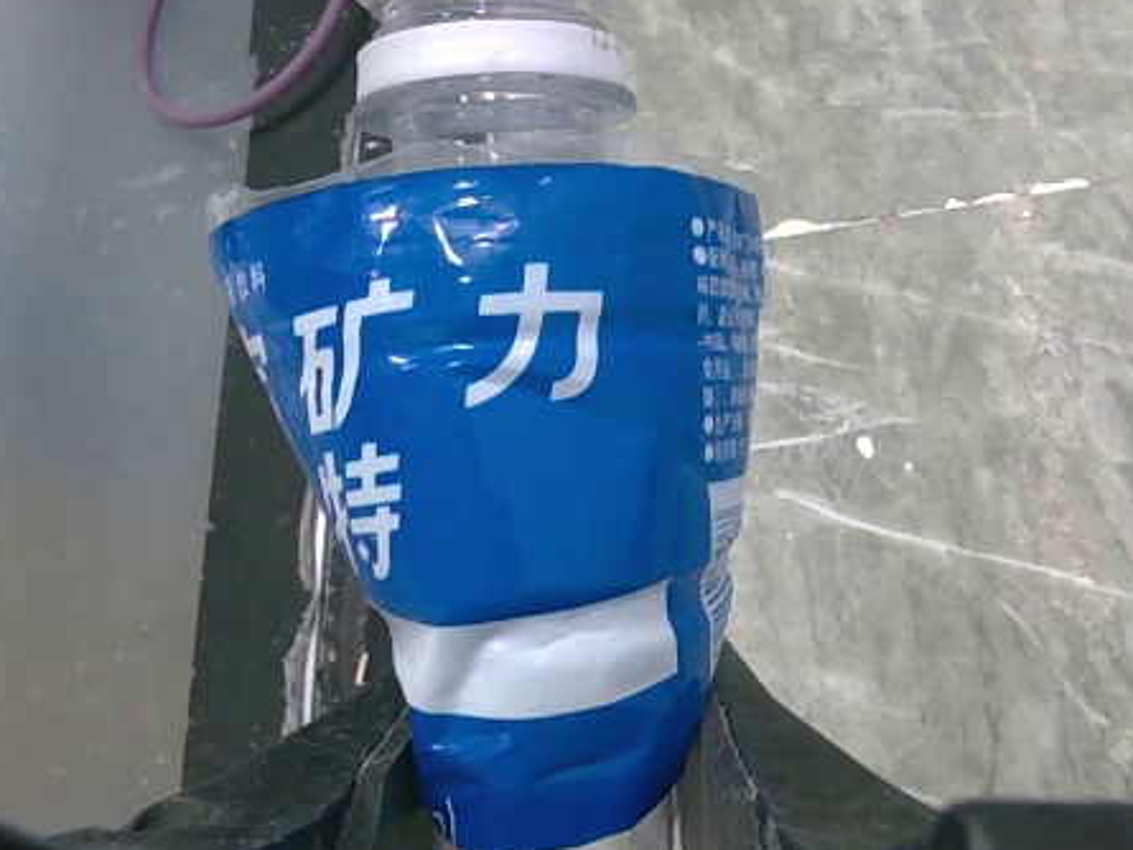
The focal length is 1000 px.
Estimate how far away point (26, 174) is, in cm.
48.6
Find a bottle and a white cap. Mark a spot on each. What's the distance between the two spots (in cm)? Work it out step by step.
Bottle: at (502, 316), depth: about 8.8 cm
White cap: at (474, 47), depth: about 10.1 cm
Offset in the image plane: about 3.0 cm
Depth offset = 10.1 - 8.8 = 1.3 cm
Distance = sqrt(offset in the image plane^2 + depth offset^2) = sqrt(3.0^2 + 1.3^2) = 3.3 cm
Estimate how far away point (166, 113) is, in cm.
46.5
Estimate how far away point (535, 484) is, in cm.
8.9
